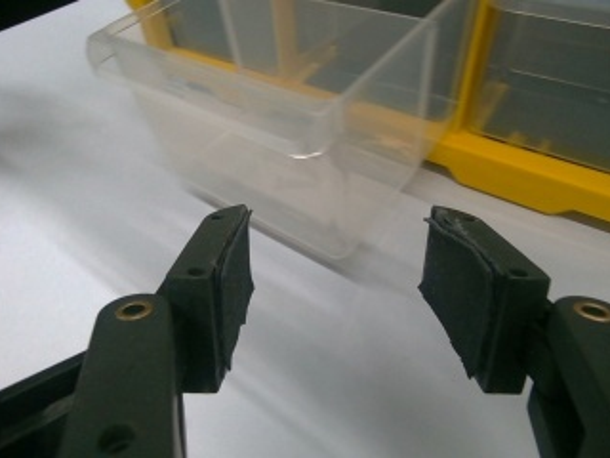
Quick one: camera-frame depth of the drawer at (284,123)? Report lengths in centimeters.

12.0 centimeters

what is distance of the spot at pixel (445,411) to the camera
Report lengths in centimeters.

15.4 centimeters

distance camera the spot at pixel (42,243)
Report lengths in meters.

0.228 meters

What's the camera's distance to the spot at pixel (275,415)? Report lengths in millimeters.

158 millimeters

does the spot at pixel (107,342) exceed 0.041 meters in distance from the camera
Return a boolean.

true

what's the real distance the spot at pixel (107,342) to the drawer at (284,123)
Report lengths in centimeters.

7.8 centimeters

